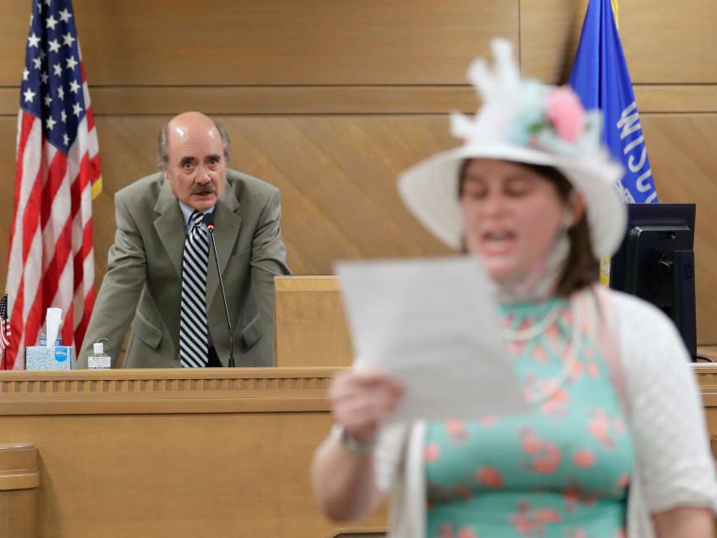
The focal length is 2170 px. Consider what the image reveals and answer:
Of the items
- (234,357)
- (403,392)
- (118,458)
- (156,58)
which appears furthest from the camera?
(156,58)

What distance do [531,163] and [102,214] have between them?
8.32 meters

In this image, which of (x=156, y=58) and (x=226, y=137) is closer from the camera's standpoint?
(x=226, y=137)

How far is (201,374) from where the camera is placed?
20.8 ft

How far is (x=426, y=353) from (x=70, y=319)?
8.08 m

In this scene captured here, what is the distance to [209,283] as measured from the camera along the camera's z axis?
7476mm

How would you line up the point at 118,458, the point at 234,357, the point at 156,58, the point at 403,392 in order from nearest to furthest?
1. the point at 403,392
2. the point at 118,458
3. the point at 234,357
4. the point at 156,58

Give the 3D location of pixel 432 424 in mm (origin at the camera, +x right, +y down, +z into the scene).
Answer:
(89, 186, 2596)

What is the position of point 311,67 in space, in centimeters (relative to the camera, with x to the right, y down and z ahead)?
(-24, -102, 1093)

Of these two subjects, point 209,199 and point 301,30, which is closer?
point 209,199

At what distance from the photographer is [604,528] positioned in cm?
254

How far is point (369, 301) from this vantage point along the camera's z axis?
7.21ft

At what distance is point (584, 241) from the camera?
2.71 metres

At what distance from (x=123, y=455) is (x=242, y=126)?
491 centimetres

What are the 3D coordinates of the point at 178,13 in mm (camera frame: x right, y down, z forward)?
(-904, -1286, 10890)

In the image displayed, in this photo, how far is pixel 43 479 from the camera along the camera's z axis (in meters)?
6.16

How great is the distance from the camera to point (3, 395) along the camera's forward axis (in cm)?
630

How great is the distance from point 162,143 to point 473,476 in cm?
568

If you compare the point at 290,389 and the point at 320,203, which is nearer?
the point at 290,389

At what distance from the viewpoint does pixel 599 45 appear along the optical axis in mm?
10624

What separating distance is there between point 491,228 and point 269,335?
502 cm

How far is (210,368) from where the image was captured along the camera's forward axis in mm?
6430

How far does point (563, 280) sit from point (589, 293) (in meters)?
0.04
